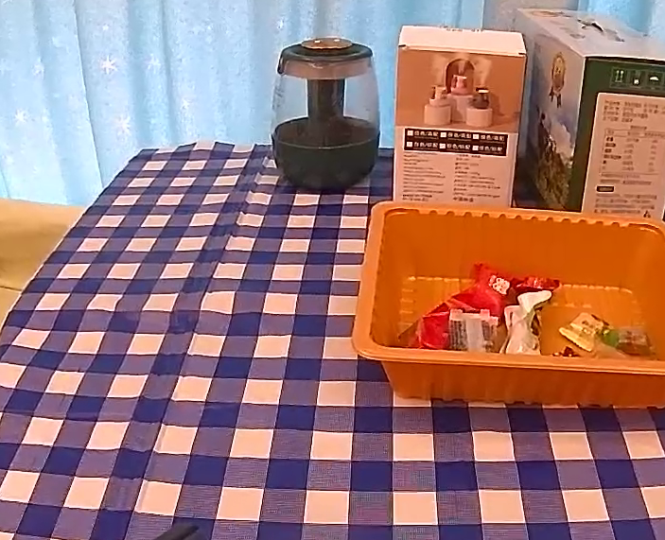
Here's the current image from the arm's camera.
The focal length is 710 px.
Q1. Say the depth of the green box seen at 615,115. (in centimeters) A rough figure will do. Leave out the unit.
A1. 63

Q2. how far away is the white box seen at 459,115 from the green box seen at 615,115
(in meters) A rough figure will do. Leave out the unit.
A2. 0.17

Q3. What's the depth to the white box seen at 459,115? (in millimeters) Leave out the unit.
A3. 728

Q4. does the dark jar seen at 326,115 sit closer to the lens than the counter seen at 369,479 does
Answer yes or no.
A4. No.

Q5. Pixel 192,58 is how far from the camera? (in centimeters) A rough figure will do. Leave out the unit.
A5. 111

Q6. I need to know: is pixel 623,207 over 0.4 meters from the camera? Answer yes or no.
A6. Yes.

